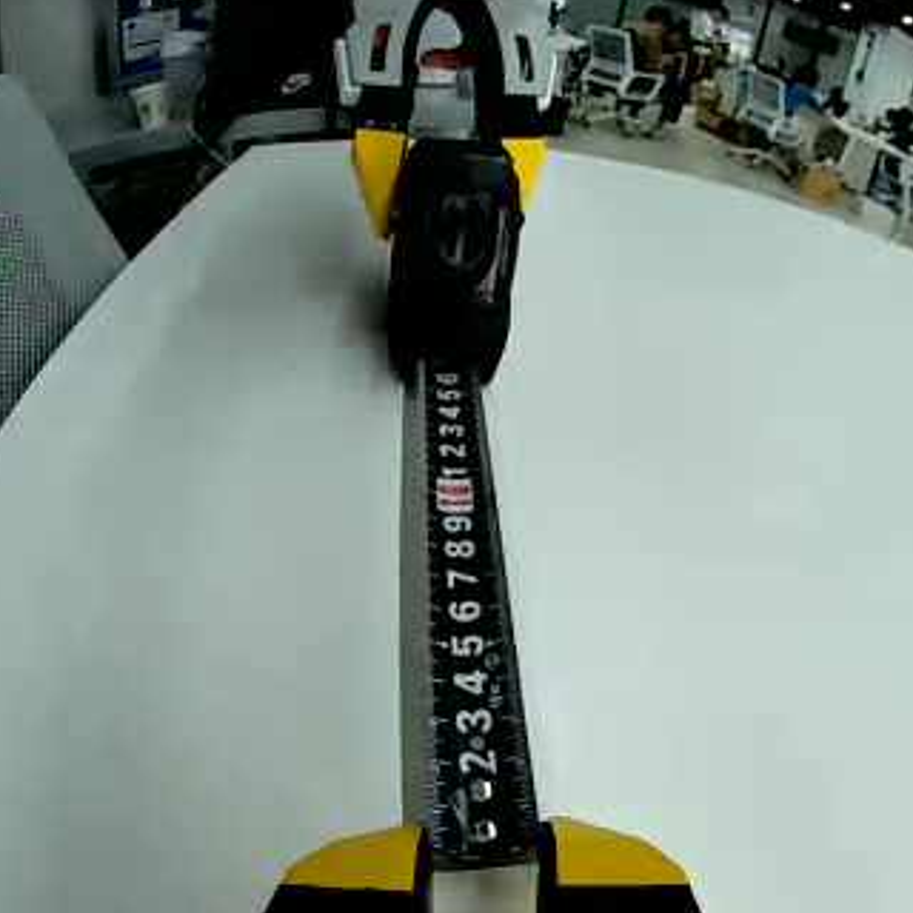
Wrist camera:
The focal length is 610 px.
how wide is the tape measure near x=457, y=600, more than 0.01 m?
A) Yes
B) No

A

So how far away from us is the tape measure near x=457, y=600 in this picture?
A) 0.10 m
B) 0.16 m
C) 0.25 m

B

